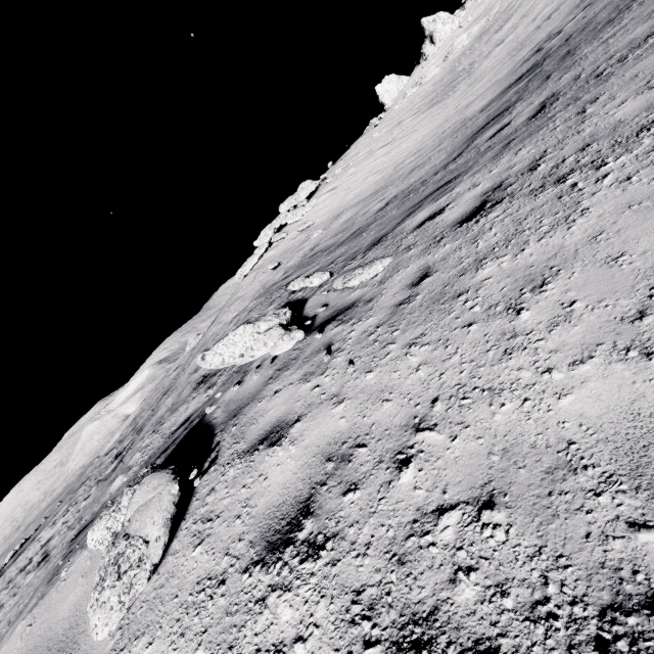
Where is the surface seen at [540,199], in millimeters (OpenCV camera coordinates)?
(2196, -1312, 3371)

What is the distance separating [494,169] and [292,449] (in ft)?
16.5

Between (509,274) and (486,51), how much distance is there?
26451 millimetres

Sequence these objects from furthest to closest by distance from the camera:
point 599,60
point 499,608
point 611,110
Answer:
point 599,60 → point 611,110 → point 499,608

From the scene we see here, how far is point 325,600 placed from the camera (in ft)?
5.26

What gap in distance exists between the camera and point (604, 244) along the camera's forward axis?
2.25m

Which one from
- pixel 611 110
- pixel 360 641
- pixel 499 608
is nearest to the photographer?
pixel 499 608

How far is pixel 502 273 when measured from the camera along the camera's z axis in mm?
2762

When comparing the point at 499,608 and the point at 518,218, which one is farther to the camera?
the point at 518,218

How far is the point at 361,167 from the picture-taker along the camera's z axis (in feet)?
62.0

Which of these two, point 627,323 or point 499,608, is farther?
point 627,323

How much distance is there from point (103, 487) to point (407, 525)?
53.8ft

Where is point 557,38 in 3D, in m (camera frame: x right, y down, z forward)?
(7.93, -9.93, 11.25)

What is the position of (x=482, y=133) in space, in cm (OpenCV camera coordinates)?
(398, -495, 835)

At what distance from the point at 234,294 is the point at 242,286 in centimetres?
60

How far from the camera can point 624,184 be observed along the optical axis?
2.65 m

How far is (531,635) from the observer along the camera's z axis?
3.60 ft

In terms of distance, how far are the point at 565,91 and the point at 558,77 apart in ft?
5.44

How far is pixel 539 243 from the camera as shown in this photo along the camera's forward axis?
2.76m

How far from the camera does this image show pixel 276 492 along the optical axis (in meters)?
2.42

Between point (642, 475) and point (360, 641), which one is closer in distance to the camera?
point (642, 475)

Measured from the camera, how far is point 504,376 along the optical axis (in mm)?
1940

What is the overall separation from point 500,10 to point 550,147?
102ft
